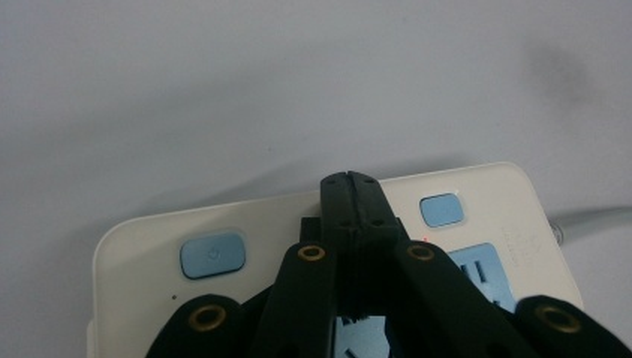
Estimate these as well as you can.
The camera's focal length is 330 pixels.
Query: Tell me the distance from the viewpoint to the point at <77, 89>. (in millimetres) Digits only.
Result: 134
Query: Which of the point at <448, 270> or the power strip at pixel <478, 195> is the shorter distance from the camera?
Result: point at <448, 270>
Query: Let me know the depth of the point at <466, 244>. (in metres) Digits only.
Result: 0.121
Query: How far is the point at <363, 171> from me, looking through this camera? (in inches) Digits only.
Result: 6.2
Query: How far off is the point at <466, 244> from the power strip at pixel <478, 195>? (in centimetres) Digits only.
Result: 2.2
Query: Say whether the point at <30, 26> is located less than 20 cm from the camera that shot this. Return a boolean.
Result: True
